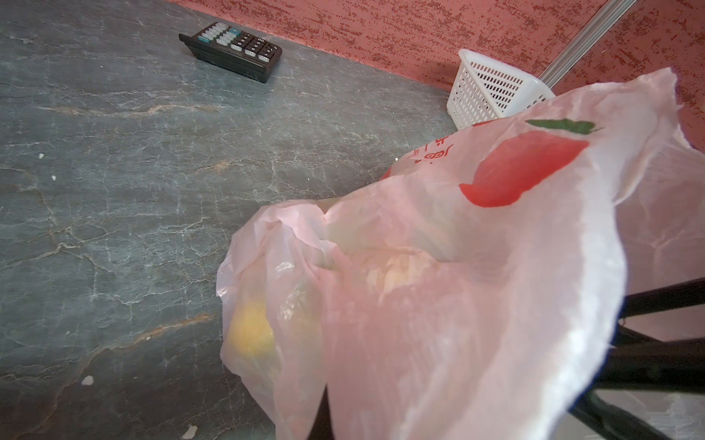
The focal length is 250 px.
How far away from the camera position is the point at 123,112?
29.9 centimetres

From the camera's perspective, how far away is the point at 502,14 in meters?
0.551

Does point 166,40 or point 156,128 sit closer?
point 156,128

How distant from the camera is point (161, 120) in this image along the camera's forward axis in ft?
1.017

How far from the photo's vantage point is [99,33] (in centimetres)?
35.0

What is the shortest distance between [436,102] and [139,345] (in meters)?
0.652

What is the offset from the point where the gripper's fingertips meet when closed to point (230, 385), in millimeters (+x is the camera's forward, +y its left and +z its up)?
(108, 97, -77)

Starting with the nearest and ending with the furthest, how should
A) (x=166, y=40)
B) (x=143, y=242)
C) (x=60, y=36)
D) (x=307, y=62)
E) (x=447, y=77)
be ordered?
(x=143, y=242) → (x=60, y=36) → (x=166, y=40) → (x=307, y=62) → (x=447, y=77)

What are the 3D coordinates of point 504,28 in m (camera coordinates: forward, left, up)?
(0.575, -0.359, 0.412)

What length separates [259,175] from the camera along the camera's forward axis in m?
0.317

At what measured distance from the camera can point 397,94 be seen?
551 millimetres

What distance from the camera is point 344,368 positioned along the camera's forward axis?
0.080 meters

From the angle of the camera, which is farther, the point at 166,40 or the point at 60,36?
the point at 166,40

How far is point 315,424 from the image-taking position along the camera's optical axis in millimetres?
62

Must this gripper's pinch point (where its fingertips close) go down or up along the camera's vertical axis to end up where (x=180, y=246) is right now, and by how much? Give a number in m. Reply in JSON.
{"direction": "up", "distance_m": 0.024}

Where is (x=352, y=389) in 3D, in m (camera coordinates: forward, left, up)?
(0.072, -0.001, -0.046)

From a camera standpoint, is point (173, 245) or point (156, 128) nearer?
point (173, 245)

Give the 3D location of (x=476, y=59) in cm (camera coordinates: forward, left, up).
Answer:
(53.7, -27.4, 32.3)

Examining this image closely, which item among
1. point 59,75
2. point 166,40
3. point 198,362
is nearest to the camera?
point 198,362

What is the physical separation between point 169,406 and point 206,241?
0.130 meters

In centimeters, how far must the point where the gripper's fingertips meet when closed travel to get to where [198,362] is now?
17.5

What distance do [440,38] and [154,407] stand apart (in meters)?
0.740

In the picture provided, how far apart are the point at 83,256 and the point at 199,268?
90mm

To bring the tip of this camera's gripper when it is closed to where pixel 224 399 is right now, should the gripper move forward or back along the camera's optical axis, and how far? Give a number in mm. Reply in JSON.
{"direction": "forward", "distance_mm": 102}

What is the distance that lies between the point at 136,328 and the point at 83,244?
0.291 ft

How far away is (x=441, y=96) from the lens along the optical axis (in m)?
0.621

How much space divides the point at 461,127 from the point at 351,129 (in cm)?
26.5
